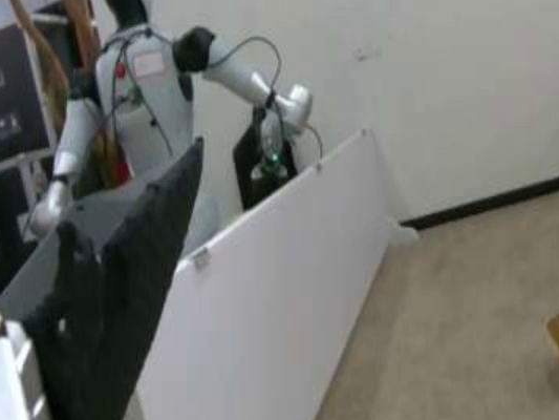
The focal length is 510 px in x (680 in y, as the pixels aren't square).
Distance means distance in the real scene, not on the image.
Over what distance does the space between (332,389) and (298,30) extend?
1352 millimetres

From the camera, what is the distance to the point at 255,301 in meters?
1.019

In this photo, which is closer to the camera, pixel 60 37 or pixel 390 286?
pixel 390 286

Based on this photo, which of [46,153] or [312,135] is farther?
[46,153]

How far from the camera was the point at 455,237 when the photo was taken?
79.39 inches

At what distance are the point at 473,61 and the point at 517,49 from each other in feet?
0.609

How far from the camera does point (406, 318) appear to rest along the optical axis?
1.524 m

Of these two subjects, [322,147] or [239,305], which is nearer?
[239,305]

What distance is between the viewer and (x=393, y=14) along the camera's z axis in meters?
2.140

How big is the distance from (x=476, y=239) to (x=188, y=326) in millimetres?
1413

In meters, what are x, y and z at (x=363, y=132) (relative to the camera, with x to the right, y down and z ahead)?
(0.356, -0.241, 2.087)

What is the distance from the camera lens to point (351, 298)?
1.581 m

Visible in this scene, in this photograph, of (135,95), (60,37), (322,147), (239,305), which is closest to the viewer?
(239,305)

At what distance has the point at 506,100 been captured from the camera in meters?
2.042

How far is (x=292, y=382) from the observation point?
1111mm

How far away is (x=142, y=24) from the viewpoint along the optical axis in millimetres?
1636

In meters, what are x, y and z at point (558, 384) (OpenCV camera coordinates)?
(0.574, 0.272, 0.985)

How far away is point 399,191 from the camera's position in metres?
2.251

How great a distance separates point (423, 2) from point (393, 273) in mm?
885

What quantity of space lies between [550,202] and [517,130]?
0.264 meters

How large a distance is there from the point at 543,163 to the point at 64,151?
5.945 feet

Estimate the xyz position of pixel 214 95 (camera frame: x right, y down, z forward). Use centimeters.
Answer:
(-29.2, -41.1, 247.8)

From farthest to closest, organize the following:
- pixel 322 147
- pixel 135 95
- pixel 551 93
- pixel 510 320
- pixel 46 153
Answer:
pixel 46 153, pixel 322 147, pixel 551 93, pixel 135 95, pixel 510 320
